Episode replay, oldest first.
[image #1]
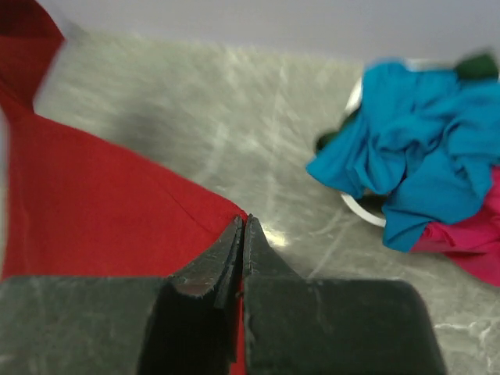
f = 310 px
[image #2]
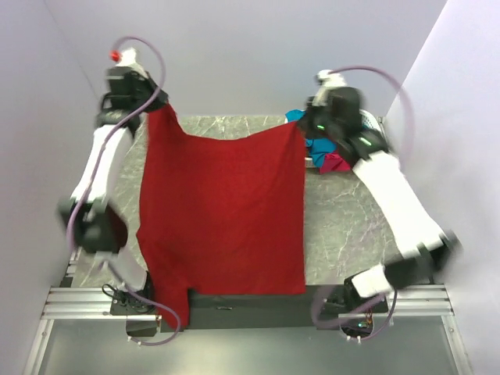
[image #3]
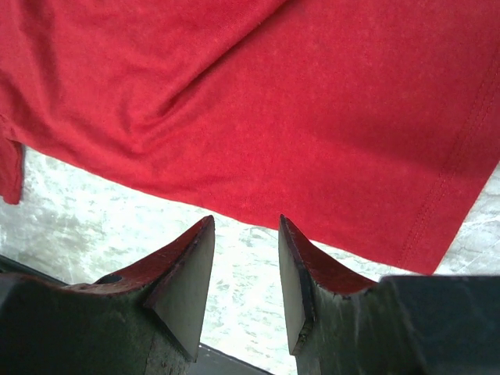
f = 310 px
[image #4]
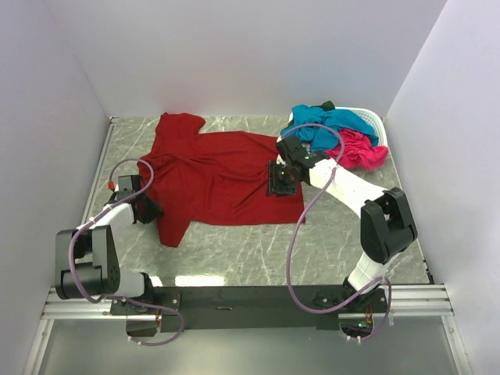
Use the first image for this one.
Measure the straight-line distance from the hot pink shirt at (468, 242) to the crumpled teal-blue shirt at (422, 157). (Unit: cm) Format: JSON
{"result_cm": 10.9}
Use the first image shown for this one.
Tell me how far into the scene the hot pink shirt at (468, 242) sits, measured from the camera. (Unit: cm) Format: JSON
{"result_cm": 34.1}
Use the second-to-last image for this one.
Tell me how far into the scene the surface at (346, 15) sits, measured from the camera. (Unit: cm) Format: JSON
{"result_cm": 17.1}
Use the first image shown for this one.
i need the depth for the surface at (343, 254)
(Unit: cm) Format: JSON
{"result_cm": 45.9}
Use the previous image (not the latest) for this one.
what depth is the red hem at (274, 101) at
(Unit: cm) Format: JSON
{"result_cm": 20.7}
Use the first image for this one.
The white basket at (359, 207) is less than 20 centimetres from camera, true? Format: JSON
{"result": false}
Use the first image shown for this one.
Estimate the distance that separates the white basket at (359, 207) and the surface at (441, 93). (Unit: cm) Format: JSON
{"result_cm": 16.8}
